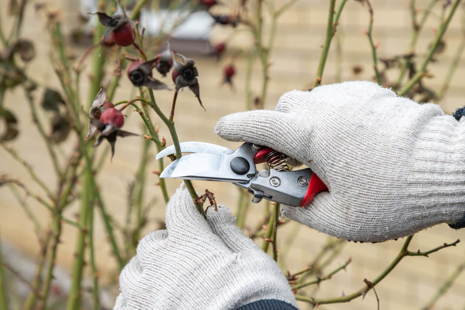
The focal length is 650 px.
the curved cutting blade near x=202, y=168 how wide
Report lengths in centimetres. 2.1 centimetres.
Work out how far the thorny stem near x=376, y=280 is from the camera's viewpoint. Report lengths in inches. 23.3 inches.
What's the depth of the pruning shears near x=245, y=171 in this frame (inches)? 20.7 inches.
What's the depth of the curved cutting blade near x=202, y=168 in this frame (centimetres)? 51.0 centimetres.
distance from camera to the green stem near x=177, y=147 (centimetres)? 48.3 centimetres.
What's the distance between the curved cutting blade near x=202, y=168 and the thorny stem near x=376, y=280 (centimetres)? 20.3 centimetres.
